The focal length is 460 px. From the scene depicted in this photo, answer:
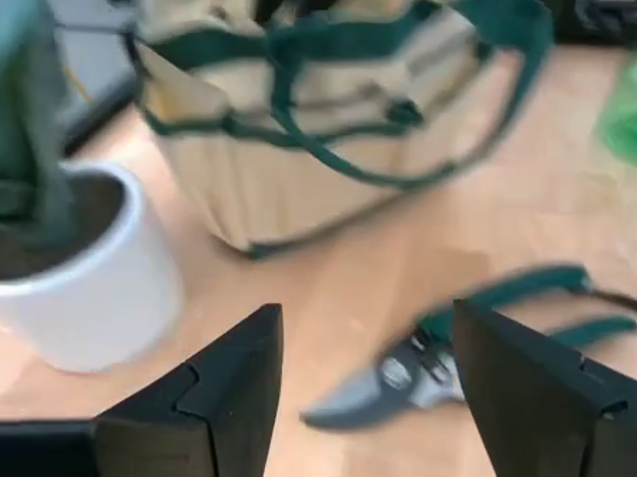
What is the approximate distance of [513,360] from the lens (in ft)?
0.25

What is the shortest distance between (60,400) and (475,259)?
0.794 feet

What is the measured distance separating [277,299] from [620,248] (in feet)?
0.67

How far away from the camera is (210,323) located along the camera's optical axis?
0.27 metres

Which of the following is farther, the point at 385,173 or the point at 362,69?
the point at 385,173

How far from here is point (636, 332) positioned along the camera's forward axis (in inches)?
9.04

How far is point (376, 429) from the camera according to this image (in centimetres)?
21.2

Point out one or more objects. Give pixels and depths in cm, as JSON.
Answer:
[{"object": "pruning shears", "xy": [396, 375], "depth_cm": 22.0}]

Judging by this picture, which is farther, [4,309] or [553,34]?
[553,34]

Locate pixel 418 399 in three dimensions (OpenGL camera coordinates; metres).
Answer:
(0.046, -0.075, -0.214)

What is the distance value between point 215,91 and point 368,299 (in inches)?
5.39

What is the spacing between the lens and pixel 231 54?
0.649 feet

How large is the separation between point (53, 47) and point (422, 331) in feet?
0.66

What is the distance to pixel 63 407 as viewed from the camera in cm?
23.9

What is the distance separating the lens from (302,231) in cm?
28.2

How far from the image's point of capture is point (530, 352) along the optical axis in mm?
76

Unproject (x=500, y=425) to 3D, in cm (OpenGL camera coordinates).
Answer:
(3.3, -3.4, -8.3)

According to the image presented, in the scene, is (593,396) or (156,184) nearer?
(593,396)
